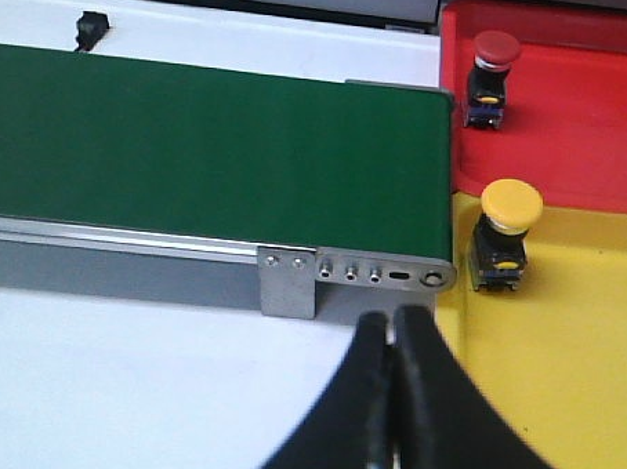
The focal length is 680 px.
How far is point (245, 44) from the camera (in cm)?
61.4
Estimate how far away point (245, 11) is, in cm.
65.5
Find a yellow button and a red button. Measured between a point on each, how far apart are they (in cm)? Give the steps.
Yellow button: at (511, 200), depth ~ 40.7 cm
Red button: at (496, 47), depth ~ 51.4 cm
Gap across the image ~ 11.2 cm
Depth gap = 51.4 - 40.7 = 10.7 cm
Total distance = sqrt(gap across the image**2 + depth gap**2) = sqrt(11.2**2 + 10.7**2) = 15.5 cm
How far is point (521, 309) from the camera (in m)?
0.443
